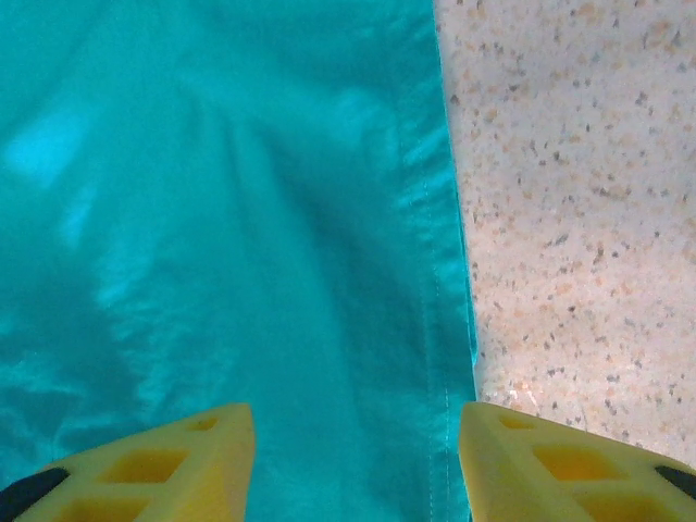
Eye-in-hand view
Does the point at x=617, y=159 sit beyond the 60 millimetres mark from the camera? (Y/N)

Y

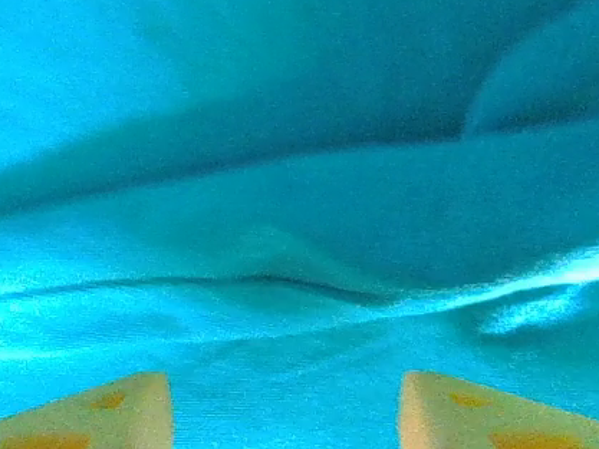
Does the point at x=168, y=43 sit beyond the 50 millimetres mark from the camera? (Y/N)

Y

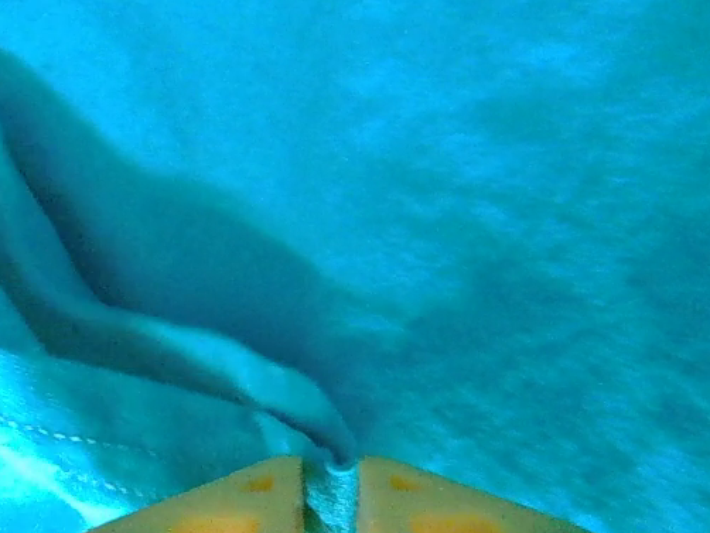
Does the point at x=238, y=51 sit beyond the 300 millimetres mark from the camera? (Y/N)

N

